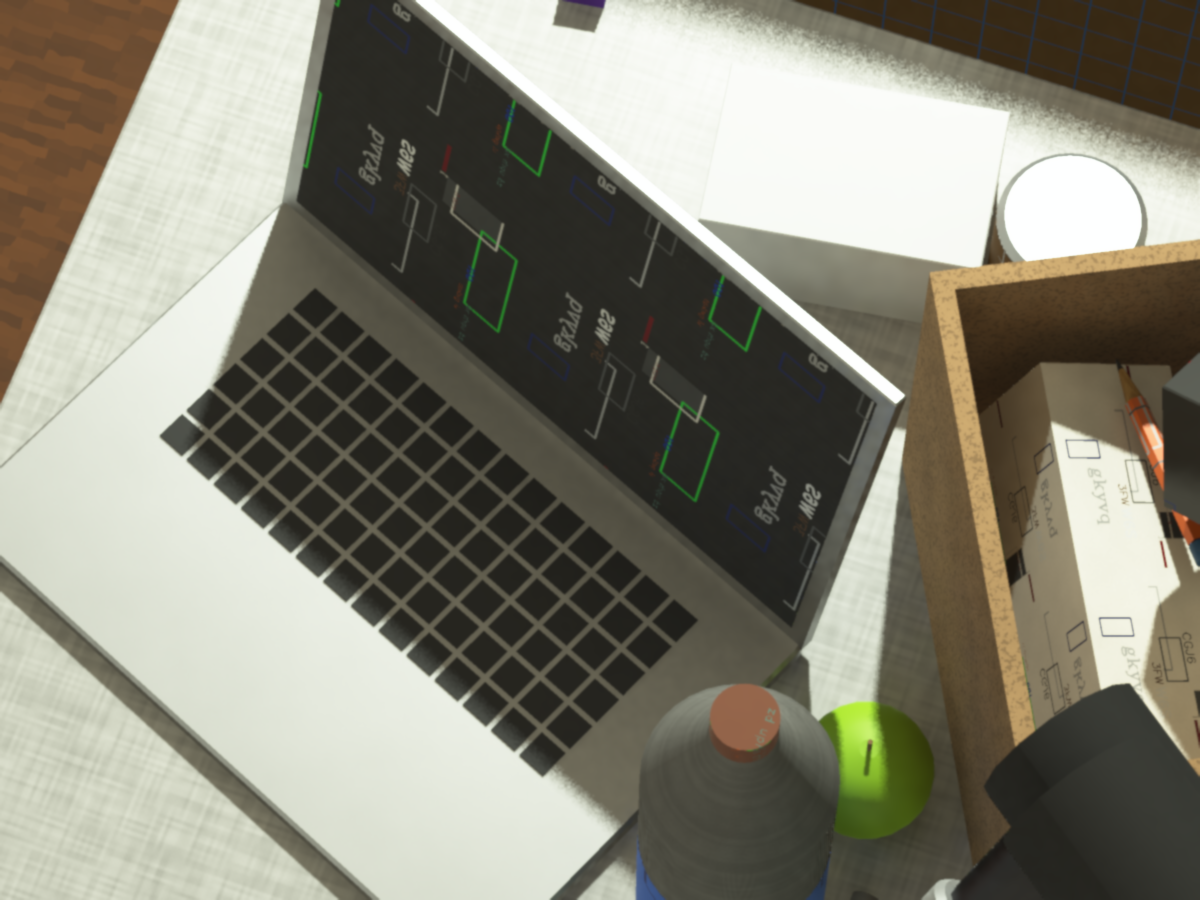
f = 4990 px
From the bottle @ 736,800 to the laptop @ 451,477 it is 1.3 ft.
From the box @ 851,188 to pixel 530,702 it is 1.0 ft.
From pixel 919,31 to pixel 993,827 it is 3.6 ft.
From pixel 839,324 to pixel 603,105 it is 0.6 ft.
